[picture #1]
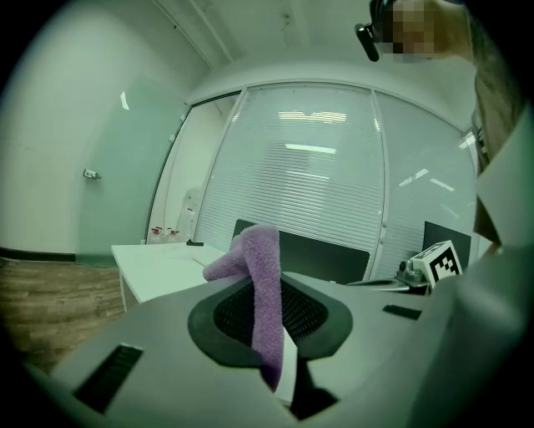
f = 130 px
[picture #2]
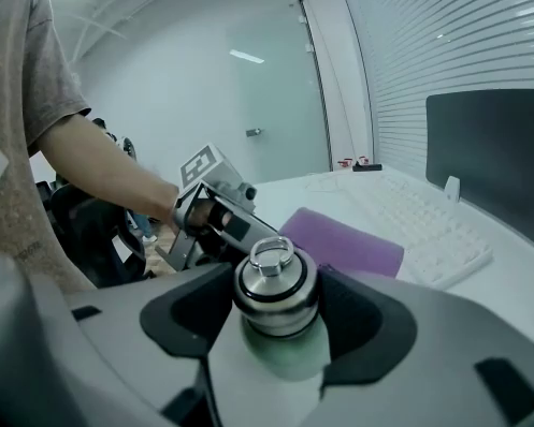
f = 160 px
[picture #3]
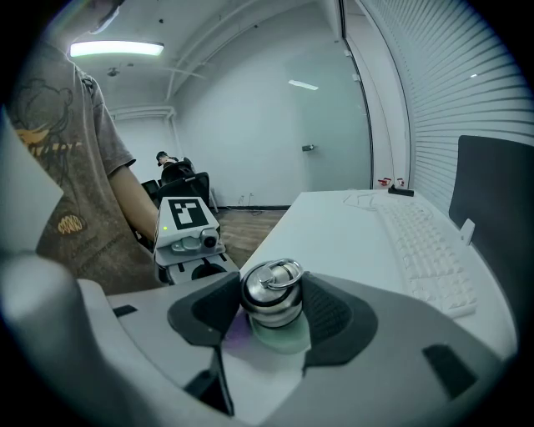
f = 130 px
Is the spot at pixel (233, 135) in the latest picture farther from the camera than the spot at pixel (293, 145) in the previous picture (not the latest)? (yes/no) Yes
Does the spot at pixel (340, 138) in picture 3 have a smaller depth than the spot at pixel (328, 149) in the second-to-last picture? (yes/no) Yes
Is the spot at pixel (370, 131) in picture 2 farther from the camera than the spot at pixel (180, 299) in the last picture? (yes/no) Yes
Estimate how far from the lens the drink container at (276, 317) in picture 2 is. 8.3 cm
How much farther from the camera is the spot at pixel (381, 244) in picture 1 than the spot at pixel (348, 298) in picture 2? 48.9 cm
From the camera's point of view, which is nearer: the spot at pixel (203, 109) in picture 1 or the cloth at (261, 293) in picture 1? The cloth at (261, 293) in picture 1
